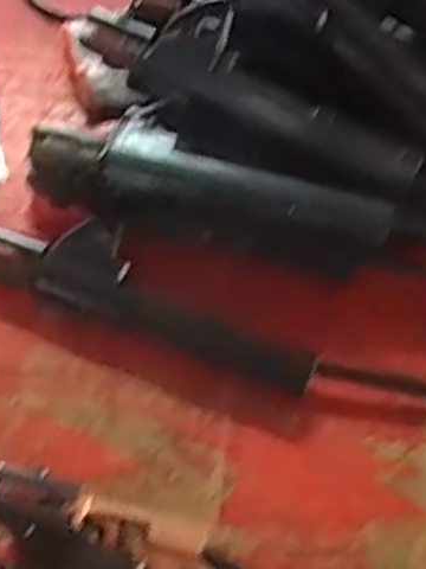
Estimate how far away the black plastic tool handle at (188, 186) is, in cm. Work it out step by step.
Edges: (29, 145), (390, 235)
Real size ≈ 21.1 cm
Size in the image = sqrt((390 - 29)^2 + (235 - 145)^2) = 372 px
Focal length ≈ 900 px
Depth = focal length * real size / size in the image = 900 * 21.1 / 372 = 51.0 cm
